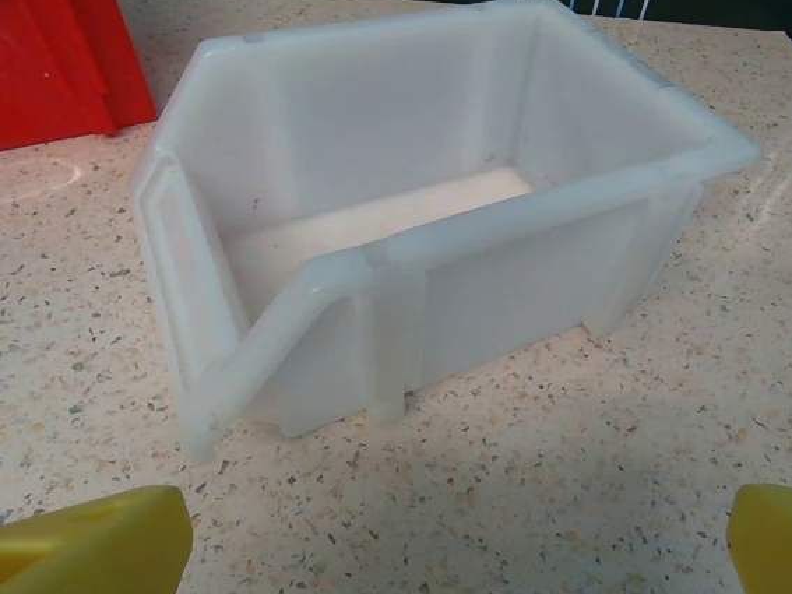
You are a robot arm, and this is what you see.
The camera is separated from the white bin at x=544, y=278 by 170 mm.
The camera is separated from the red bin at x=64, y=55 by 236 mm.
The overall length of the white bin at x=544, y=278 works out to 199 mm.
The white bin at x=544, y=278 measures 131 mm across.
